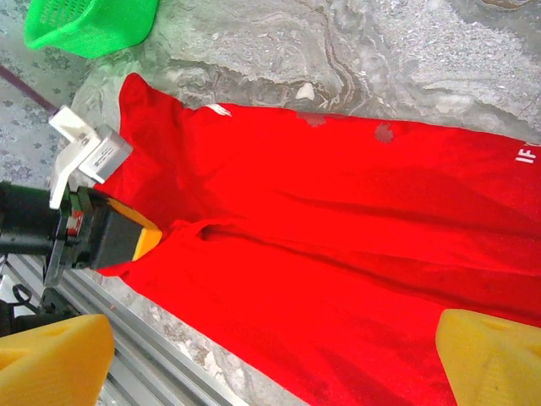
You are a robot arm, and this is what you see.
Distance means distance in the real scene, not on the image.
**Question:** Please determine how far apart the spot at (x=478, y=125) and the spot at (x=483, y=220) are. No need to be exact. Reply in plain English.
**Answer:** I'd say 7 centimetres.

**Question:** How far from the spot at (x=34, y=252) is the spot at (x=202, y=317)? No need to be exact. Reply in plain English.
**Answer:** Roughly 16 centimetres.

**Question:** Guess how far the spot at (x=497, y=233) is from the lens. No need to be exact. Reply in plain English.
**Answer:** 21 centimetres or so.

**Question:** Is the spot at (x=249, y=192) less than 18 centimetres from the camera? Yes or no?
**Answer:** no

**Question:** Any idea how far the spot at (x=497, y=233) is from the spot at (x=317, y=297)? No need to be exact. Reply in plain English.
**Answer:** Straight line: 13 centimetres.

**Question:** Tell me the distance from the viewpoint to the spot at (x=34, y=252). No need to be exact. Reply in plain English.
**Answer:** Somewhere near 27 centimetres.

**Question:** The spot at (x=202, y=317) vs the spot at (x=483, y=220): is the first one nearer the camera? Yes or no?
**Answer:** no

